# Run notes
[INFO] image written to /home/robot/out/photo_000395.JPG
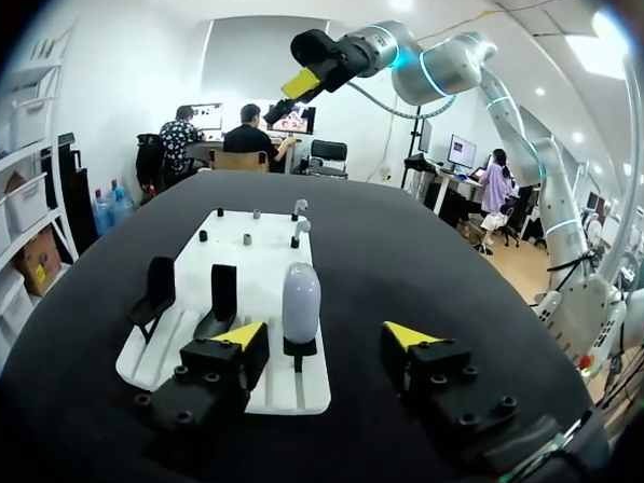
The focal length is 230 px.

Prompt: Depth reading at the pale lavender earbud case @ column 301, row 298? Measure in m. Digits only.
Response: 0.13

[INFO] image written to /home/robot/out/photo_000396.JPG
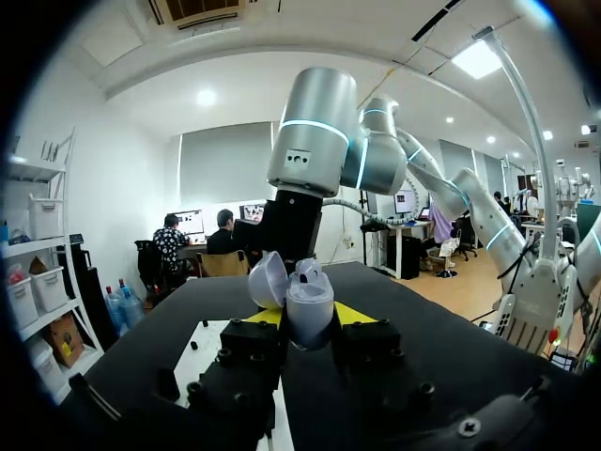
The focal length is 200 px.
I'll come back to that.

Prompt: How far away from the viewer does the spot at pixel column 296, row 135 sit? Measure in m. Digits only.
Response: 0.21

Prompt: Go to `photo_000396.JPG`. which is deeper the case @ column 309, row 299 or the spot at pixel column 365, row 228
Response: spot at pixel column 365, row 228

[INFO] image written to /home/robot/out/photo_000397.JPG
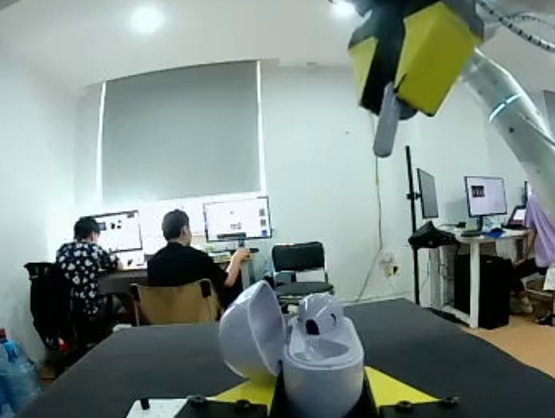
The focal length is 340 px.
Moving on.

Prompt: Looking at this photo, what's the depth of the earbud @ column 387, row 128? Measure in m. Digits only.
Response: 0.12

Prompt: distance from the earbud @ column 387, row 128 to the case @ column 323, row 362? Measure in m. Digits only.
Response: 0.08

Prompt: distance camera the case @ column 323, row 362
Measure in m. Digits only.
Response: 0.08

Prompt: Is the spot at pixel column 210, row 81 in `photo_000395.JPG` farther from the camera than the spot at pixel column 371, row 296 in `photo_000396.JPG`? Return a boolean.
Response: true

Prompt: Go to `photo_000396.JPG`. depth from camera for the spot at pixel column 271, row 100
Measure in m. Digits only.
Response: 2.19

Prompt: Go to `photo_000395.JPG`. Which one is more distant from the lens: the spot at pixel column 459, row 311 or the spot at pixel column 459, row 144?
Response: spot at pixel column 459, row 144

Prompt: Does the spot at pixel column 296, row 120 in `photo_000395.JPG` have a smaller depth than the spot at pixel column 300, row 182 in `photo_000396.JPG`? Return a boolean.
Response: false

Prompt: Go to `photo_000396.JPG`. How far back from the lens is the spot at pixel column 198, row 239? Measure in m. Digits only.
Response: 2.48

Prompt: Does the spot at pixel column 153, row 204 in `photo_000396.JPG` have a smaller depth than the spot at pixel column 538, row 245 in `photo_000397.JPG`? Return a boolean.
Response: false

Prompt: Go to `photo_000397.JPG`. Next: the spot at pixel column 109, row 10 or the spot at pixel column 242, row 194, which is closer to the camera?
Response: spot at pixel column 109, row 10

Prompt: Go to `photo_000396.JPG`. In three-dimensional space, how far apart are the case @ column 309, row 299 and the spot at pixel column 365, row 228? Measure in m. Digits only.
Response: 2.39

